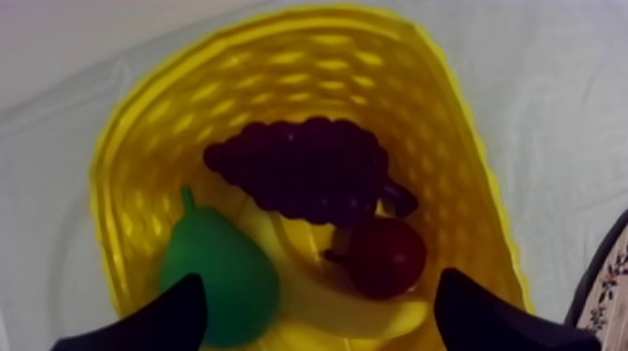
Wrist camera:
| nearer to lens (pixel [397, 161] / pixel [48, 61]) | pixel [397, 161] |
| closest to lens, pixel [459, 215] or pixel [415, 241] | pixel [459, 215] |
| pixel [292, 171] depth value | 23.5 cm |
